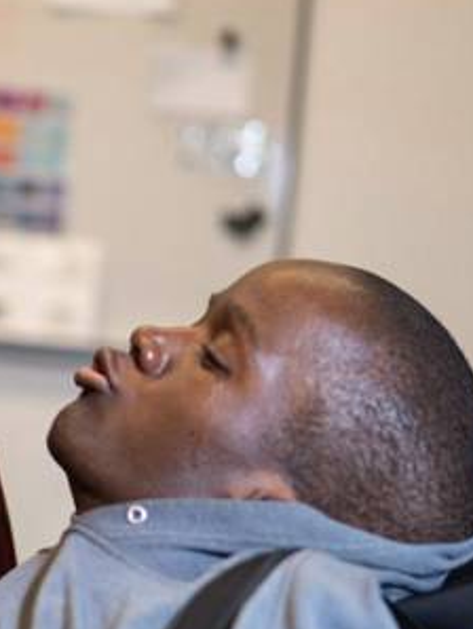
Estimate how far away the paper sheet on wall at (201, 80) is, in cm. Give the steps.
Endpoints: (153, 83), (252, 83)
Actual size ≈ 17.6 cm
Size in the image = 252 - 153 = 99 px
Focal length ≈ 1560 px
Distance = focal length * actual size / size in the image = 1560 * 17.6 / 99 = 277.3 cm
